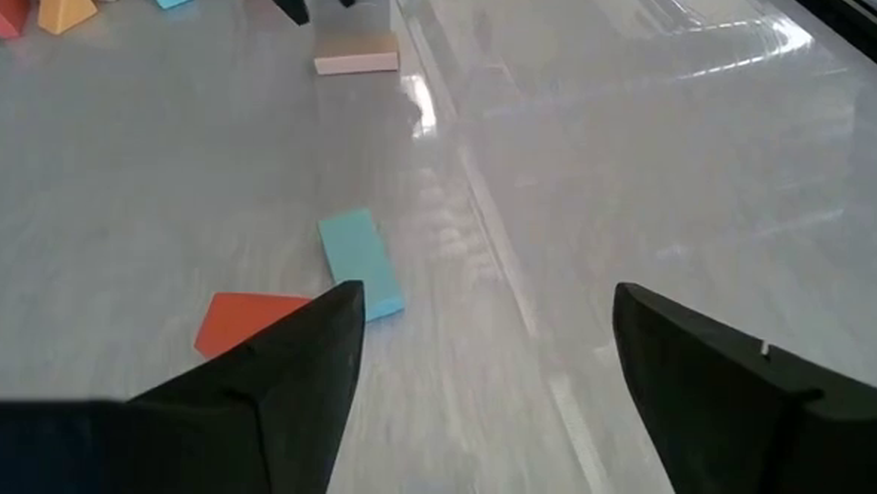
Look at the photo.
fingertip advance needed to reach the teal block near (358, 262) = 0.13 meters
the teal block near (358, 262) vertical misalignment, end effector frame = down 0.05 meters
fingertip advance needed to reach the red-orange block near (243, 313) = 0.11 meters
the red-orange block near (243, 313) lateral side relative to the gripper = left
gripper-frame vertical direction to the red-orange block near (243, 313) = down
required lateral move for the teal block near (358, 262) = left
